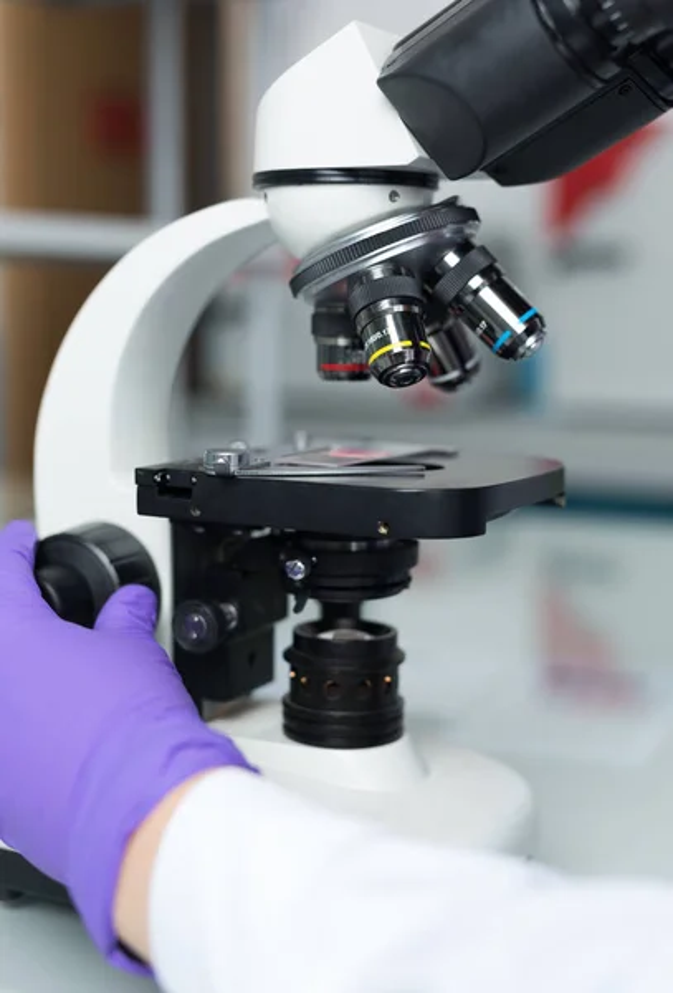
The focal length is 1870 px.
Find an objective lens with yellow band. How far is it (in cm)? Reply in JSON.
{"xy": [391, 325], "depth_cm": 56.5}
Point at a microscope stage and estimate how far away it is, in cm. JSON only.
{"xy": [354, 498], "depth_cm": 57.0}
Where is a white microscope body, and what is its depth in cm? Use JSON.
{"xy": [141, 388], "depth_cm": 65.6}
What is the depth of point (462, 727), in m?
0.742
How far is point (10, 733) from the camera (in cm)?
51.0
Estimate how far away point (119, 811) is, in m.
0.481
